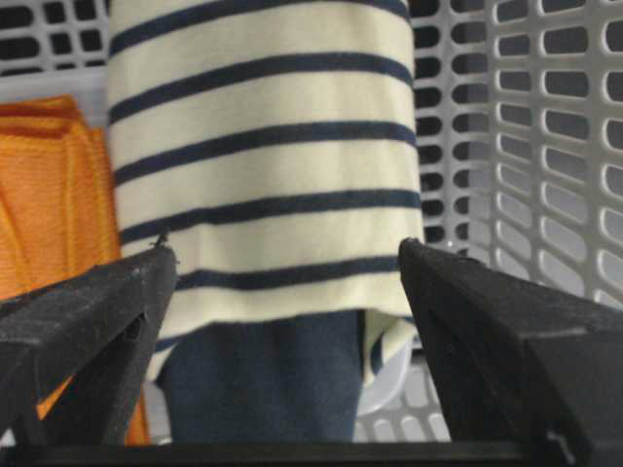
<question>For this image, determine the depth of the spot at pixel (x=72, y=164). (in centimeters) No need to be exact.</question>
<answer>I'd estimate 23 centimeters.</answer>
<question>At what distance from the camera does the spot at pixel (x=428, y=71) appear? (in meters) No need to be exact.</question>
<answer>Depth: 0.30 meters.</answer>
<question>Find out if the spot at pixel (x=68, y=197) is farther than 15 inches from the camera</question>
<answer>No.</answer>
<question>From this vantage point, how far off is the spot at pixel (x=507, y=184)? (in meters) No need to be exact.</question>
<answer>0.30 meters.</answer>
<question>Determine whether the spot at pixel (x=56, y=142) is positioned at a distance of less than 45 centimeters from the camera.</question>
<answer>Yes.</answer>
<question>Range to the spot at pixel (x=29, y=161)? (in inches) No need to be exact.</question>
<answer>Somewhere near 9 inches.</answer>
